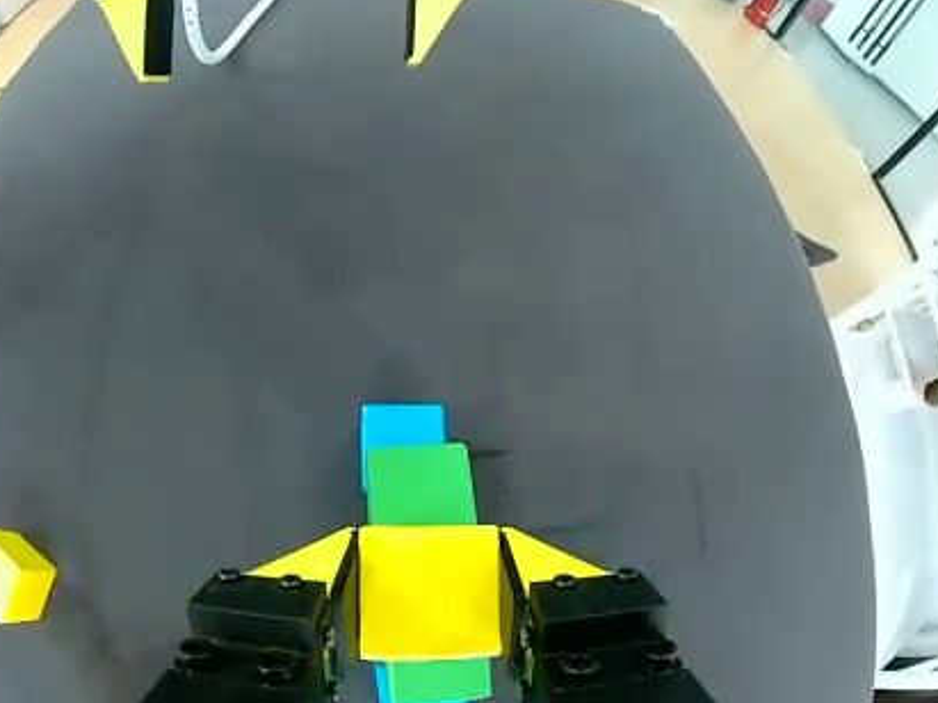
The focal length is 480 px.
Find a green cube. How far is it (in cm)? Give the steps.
Pixel: (418, 485)
Edge pixels: (368, 483), (471, 483)
Size in pixels = 471 - 368 = 103 px
Actual size ≈ 2.9 cm
Distance = focal length · actual size / size in pixels = 480 · 2.9 / 103 = 13.5 cm
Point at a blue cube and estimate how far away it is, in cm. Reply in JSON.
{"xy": [389, 423], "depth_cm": 16.8}
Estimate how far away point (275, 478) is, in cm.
18.0
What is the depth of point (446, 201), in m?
0.25
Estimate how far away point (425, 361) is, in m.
0.21
